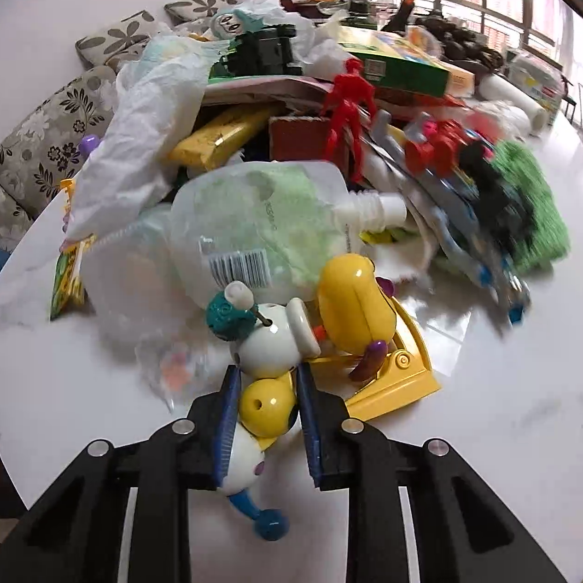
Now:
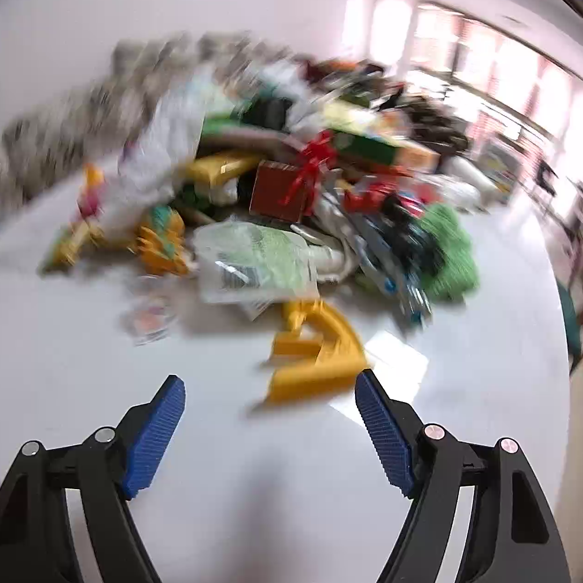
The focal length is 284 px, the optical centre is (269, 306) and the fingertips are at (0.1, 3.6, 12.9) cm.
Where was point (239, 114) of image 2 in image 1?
[224, 63]
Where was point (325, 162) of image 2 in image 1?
[361, 103]
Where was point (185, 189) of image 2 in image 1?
[178, 177]
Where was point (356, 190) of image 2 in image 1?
[412, 137]
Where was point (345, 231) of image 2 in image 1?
[415, 201]
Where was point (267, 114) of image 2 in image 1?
[261, 55]
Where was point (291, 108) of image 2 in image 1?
[292, 40]
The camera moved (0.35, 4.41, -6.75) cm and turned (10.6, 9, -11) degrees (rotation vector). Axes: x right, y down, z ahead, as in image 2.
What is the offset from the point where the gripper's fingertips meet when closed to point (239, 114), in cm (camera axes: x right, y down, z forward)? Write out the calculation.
Same point in image 1: (224, 63)
Lens distortion: too large to triangulate
Estimated depth: about 24.2 cm
Right of the camera: about -3.2 cm
Down from the camera: about -19.8 cm
Offset = (right, down, depth) - fingertips = (-3.2, -19.8, 24.2) - (0.1, 3.6, 12.9) = (-3.3, -23.4, 11.3) cm
Is that point where the fingertips would close? no
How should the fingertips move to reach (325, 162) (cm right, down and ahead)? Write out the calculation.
Same point in image 1: (361, 103)
Lens distortion: too large to triangulate
Estimated depth: about 21.5 cm
Right of the camera: about 4.7 cm
Down from the camera: about -12.2 cm
Offset = (right, down, depth) - fingertips = (4.7, -12.2, 21.5) - (0.1, 3.6, 12.9) = (4.6, -15.8, 8.6) cm
Is that point where the fingertips would close? no
